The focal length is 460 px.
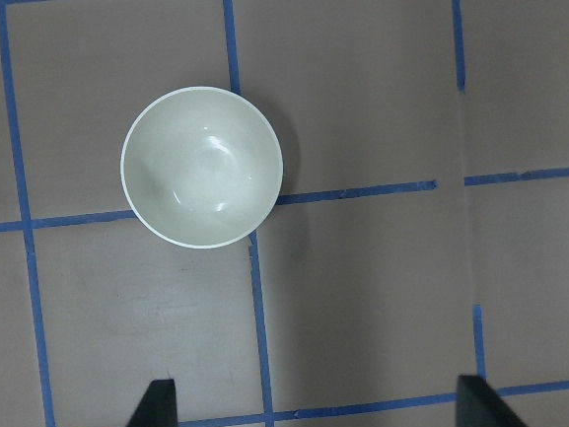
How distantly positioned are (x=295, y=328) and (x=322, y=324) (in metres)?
0.031

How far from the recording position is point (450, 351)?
0.508 metres

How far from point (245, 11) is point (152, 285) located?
0.311m

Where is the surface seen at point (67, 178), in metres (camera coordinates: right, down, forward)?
(-0.233, -0.037, 0.489)

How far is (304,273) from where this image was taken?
500 millimetres

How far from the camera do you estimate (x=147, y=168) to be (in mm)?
462

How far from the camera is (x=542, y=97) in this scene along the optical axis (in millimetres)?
502

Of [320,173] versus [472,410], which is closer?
[472,410]

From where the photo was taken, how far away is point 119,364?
19.54 inches

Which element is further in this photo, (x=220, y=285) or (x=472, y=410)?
(x=220, y=285)

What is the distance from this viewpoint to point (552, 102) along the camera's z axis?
503 millimetres

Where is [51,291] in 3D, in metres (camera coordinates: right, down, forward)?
(-0.253, 0.085, 0.491)

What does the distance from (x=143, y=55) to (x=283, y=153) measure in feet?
0.594

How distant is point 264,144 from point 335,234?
126mm

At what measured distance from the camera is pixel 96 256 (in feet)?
1.615

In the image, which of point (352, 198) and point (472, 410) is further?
point (352, 198)

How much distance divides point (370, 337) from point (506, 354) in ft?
0.506

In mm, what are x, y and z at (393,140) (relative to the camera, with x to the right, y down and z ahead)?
(118, -79, 498)

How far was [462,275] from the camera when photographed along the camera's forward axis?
1.659 feet

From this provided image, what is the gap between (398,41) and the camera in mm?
495

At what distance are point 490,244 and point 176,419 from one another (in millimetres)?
446
